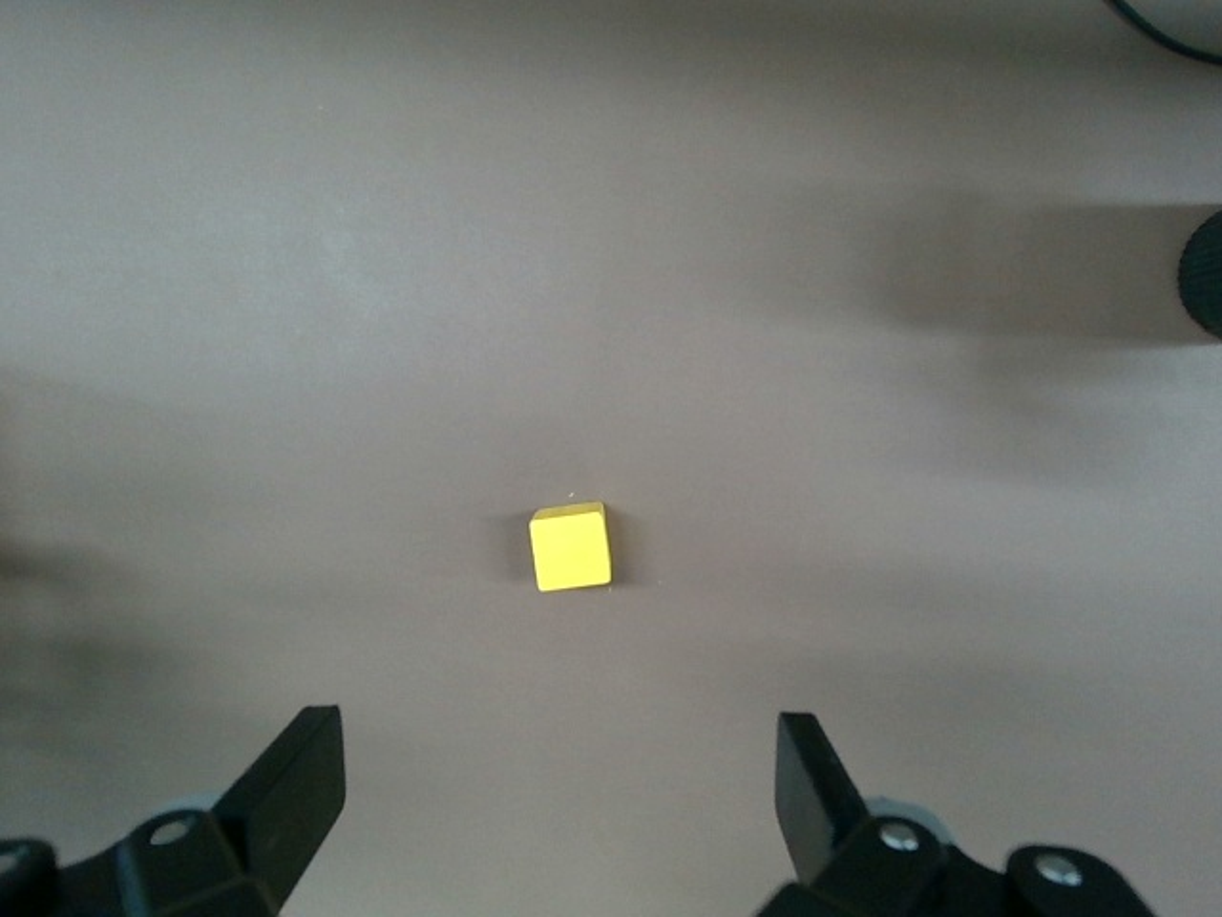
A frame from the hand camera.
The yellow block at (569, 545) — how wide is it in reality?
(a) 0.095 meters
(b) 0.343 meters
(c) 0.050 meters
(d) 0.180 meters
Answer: c
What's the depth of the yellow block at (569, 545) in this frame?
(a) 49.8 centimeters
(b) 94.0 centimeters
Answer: a
